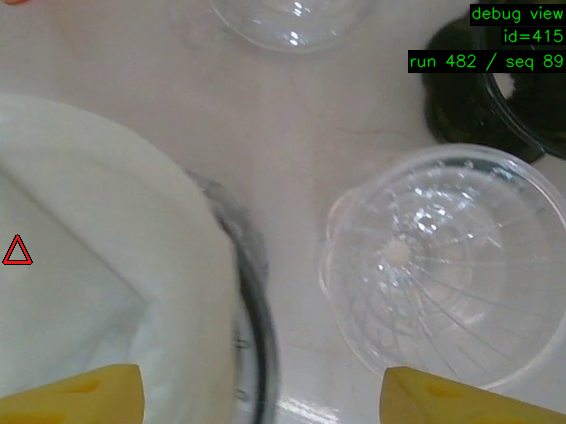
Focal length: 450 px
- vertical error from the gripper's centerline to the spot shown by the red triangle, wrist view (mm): 19 up
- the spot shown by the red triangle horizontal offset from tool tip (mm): 59 left
